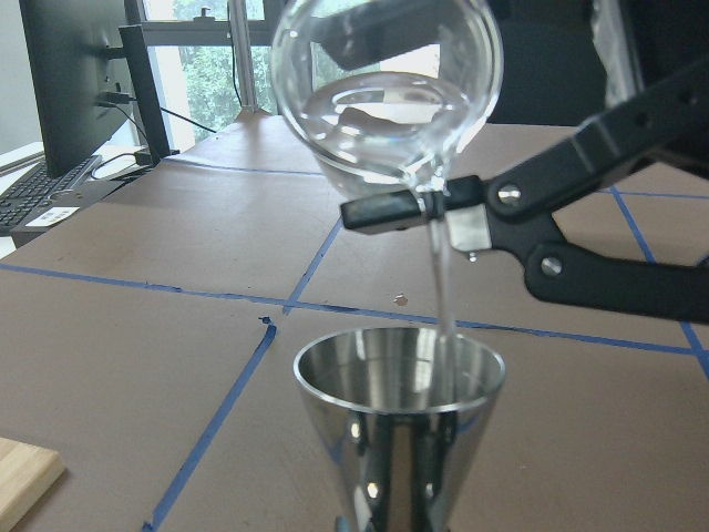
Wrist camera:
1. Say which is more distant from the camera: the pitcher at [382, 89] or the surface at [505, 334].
the surface at [505, 334]
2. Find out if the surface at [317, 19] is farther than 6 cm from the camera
yes
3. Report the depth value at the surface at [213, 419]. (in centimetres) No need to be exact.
42 cm
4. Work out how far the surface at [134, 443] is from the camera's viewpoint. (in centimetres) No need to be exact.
40 cm
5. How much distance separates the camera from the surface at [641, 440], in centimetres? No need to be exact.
39 cm
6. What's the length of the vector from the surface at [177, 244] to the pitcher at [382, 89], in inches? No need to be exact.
24 in
